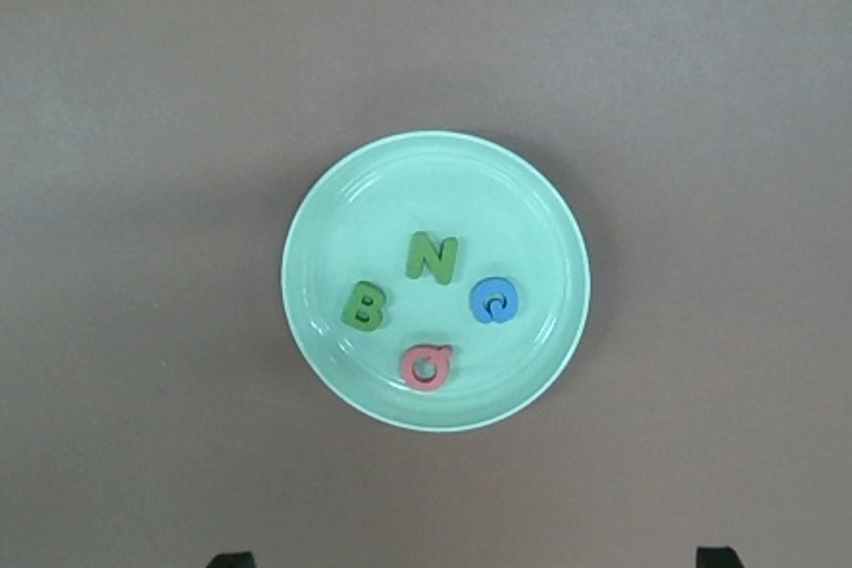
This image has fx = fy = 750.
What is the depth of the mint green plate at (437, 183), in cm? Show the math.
Actual size ≈ 19.8 cm
Edges: (283, 281), (589, 281)
Size in pixels = 589 - 283 = 306 px
Distance = focal length · actual size / size in pixels = 750 · 19.8 / 306 = 48.5 cm
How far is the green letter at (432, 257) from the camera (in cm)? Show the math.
Actual size ≈ 3.0 cm
Edges: (408, 253), (454, 261)
Size in pixels = √((454 - 408)² + (261 - 253)²) = 47 px
Distance = focal length · actual size / size in pixels = 750 · 3.0 / 47 = 47.9 cm
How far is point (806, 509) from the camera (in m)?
0.540
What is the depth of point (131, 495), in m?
0.540
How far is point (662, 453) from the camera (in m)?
0.531
